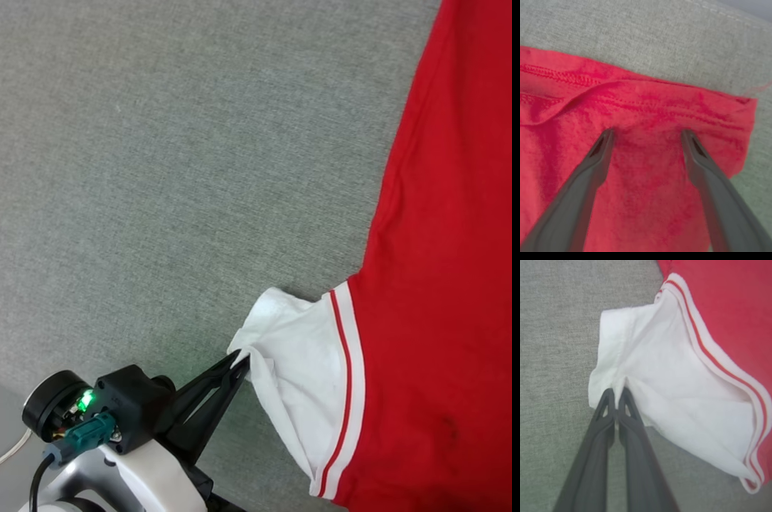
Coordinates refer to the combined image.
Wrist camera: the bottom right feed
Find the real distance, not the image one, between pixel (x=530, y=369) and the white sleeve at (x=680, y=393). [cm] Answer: 9.9 cm
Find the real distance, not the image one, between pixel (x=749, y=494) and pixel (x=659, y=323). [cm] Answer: 13.8 cm
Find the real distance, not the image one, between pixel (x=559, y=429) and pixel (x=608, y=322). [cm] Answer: 7.4 cm
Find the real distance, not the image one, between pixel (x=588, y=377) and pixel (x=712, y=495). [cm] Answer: 11.7 cm
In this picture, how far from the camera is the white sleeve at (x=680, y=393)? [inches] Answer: 4.8 in
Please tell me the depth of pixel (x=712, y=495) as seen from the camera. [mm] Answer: 129 mm
